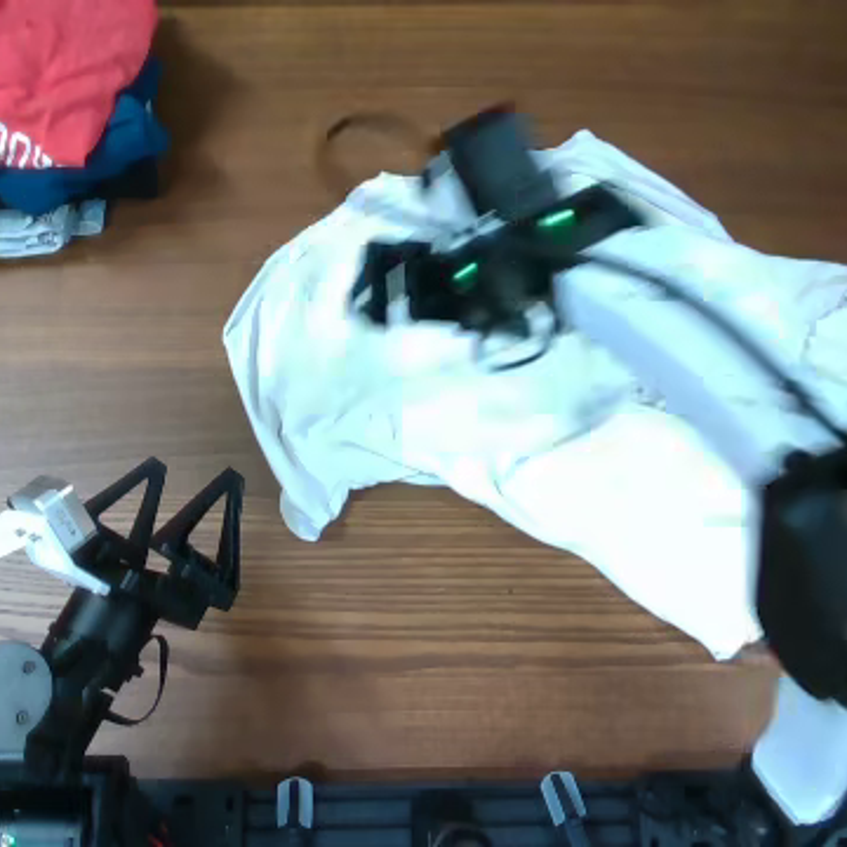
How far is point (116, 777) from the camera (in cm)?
67.2
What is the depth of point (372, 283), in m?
0.770
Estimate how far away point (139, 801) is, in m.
0.729
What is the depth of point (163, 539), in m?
0.657
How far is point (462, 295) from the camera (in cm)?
74.6
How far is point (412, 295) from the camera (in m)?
0.761
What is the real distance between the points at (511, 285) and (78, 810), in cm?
39.8
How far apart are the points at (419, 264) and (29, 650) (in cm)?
36.7
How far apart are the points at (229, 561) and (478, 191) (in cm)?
28.4
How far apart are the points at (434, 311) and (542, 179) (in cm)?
14.0
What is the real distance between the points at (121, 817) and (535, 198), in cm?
47.6
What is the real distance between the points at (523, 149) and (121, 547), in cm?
38.8
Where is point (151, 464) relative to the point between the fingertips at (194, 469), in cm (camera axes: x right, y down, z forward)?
-3.6, -0.2, 3.0
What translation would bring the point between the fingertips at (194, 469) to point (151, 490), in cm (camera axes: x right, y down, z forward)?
-3.7, 1.7, 3.2
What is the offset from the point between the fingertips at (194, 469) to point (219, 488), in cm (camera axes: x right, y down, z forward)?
2.6, 1.0, -4.7
